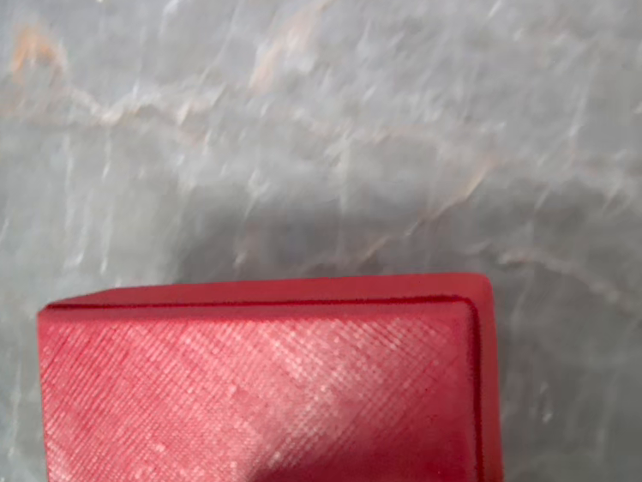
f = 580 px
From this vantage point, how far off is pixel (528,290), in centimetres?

11.1

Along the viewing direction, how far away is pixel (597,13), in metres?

0.101

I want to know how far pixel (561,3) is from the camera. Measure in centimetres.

10.3

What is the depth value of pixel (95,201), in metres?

0.156

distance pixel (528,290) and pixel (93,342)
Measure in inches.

3.2

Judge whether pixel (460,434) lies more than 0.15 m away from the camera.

No.

